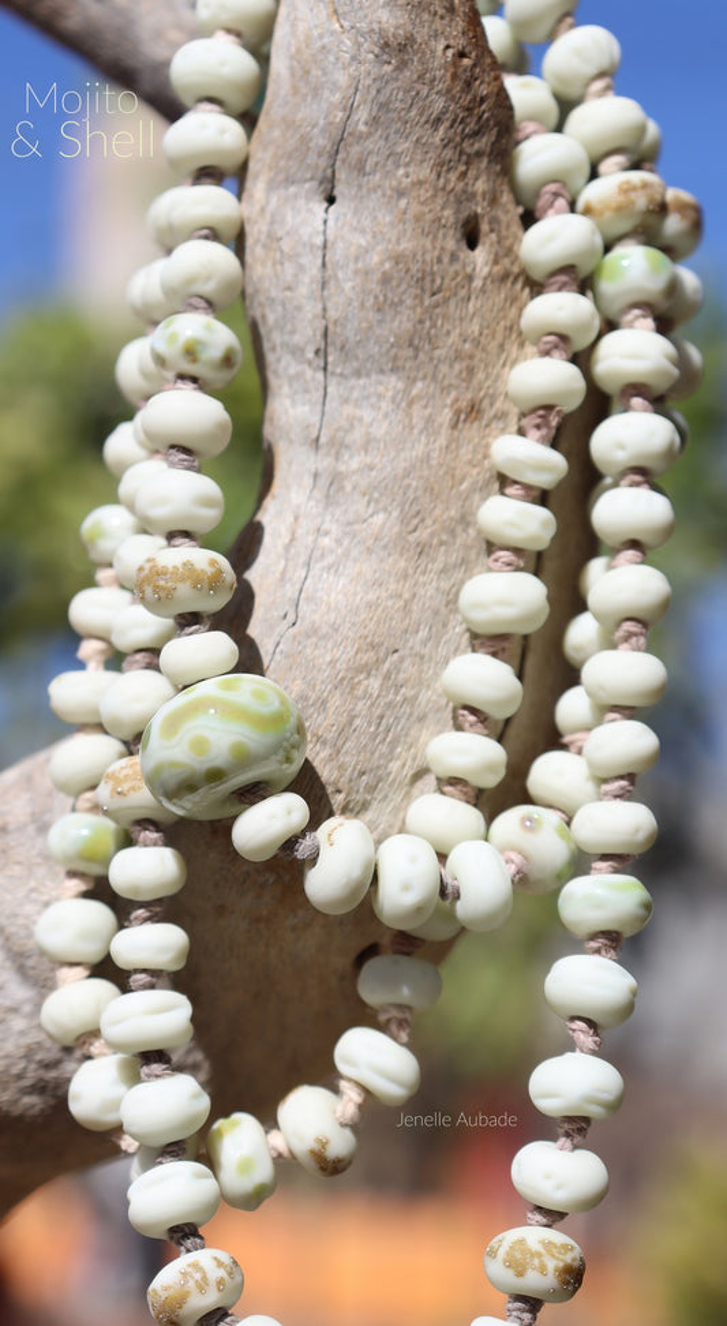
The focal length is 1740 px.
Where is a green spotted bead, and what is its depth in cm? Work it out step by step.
Pixel: (221, 744)
Edges: (145, 781), (296, 708)
Size in pixels = √((296 - 145)² + (781 - 708)²) = 168 px
Real size ≈ 1.9 cm
Depth = focal length × real size / size in pixels = 1740 × 1.9 / 168 = 19.7 cm
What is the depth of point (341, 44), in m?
0.225
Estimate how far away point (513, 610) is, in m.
0.218
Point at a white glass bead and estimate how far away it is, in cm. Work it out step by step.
Pixel: (242, 1161)
Edges: (231, 1115), (254, 1210)
Size in pixels = √((254 - 231)² + (1210 - 1115)²) = 98 px
Real size ≈ 1.2 cm
Depth = focal length × real size / size in pixels = 1740 × 1.2 / 98 = 21.3 cm
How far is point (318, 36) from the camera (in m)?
0.227
